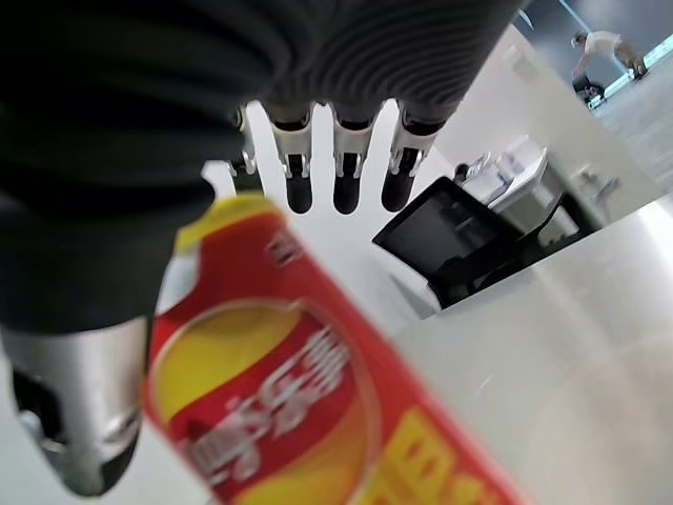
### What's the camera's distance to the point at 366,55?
About 6.7 cm.

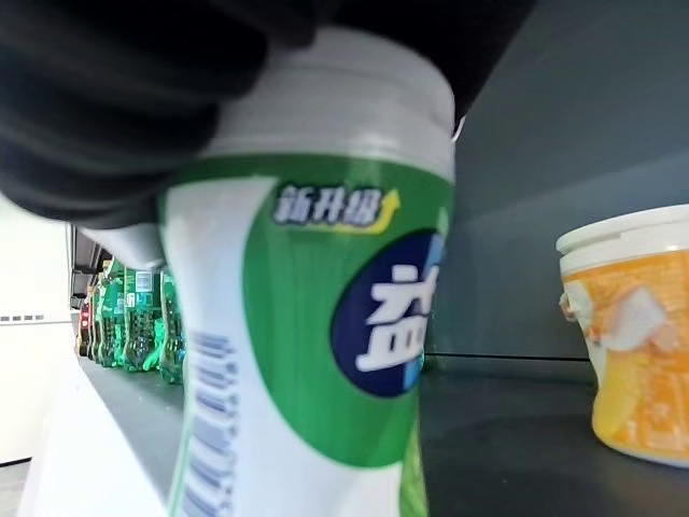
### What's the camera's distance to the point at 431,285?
About 6.4 cm.

